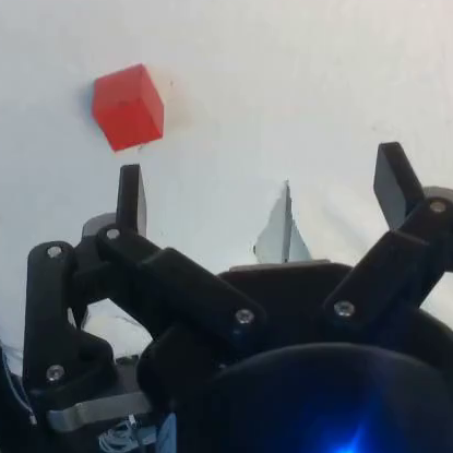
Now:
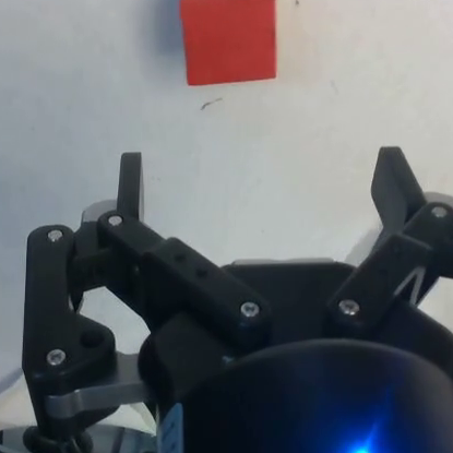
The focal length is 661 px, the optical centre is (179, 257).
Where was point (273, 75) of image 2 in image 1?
[160, 135]
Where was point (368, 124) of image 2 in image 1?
[245, 138]
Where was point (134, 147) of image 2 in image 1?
[105, 180]
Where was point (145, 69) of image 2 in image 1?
[96, 136]
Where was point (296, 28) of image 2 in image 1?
[177, 95]
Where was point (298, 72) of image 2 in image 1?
[189, 118]
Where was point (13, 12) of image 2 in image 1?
[9, 123]
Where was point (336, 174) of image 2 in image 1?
[238, 169]
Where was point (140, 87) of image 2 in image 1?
[96, 146]
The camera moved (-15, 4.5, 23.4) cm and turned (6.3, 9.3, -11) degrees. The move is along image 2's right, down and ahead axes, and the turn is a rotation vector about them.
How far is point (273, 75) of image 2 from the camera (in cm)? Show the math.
Same point in image 1: (160, 135)
Lens distortion: small
Without the rotation = (160, 135) rotated by (-6.3, -9.3, 11) degrees = (70, 196)
Disparity in x = 70 - 273 = -203 px
Pixels from centre = 70 - 179 = -109 px
Depth = (focal length * move right - pixels from centre * move ahead) / disparity = (661 * (-15) - (-109) * 23.4) / (-203) = (-9915 - (-2550.6)) / (-203) = -7364.4 / (-203) = 36.3 cm
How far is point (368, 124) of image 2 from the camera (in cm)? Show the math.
Same point in image 1: (245, 138)
Lens distortion: small
Without the rotation = (245, 138) rotated by (-6.3, -9.3, 11) degrees = (152, 216)
Disparity in x = 152 - 368 = -216 px
Pixels from centre = 152 - 179 = -27 px
Depth = (focal length * move right - pixels from centre * move ahead) / disparity = (661 * (-15) - (-27) * 23.4) / (-216) = (-9915 - (-631.8)) / (-216) = -9283.2 / (-216) = 43.0 cm
